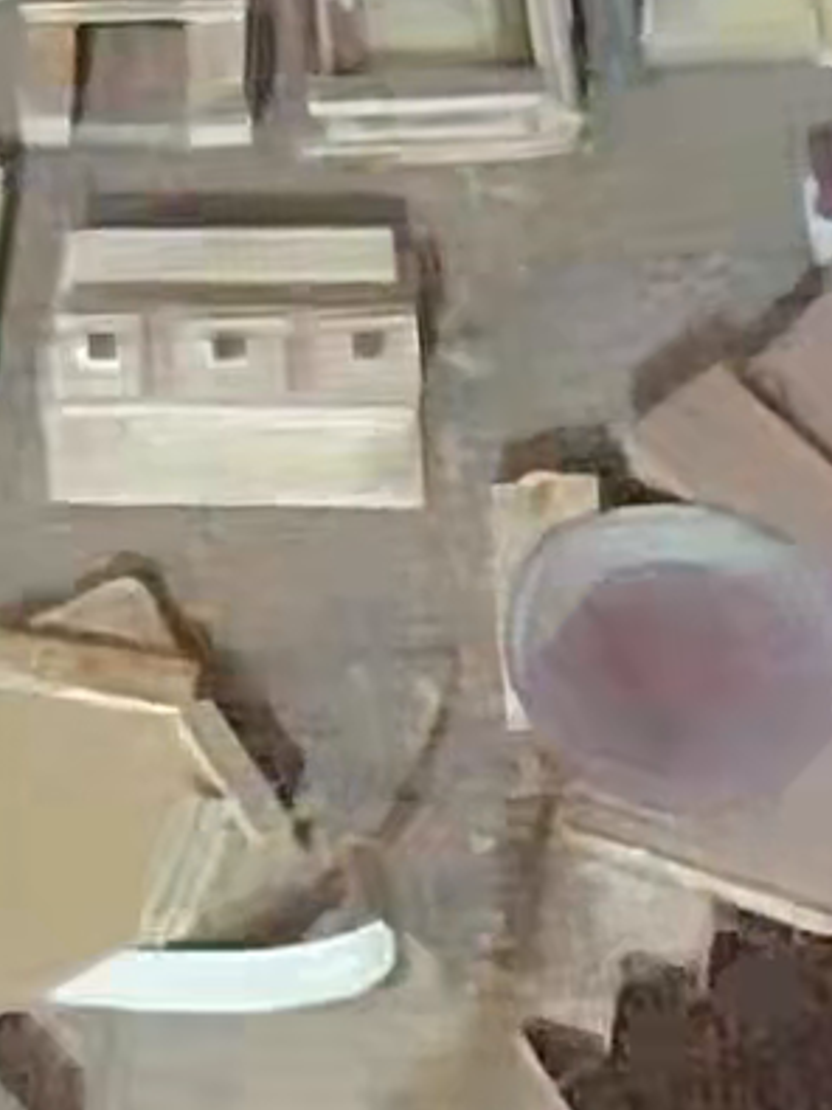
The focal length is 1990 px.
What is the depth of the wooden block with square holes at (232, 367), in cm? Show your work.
Edges: (45, 367), (423, 367)
Physical size ≈ 12.1 cm
Size in pixels = 423 - 45 = 378 px
Distance from the camera = focal length × physical size / size in pixels = 1990 × 12.1 / 378 = 63.7 cm
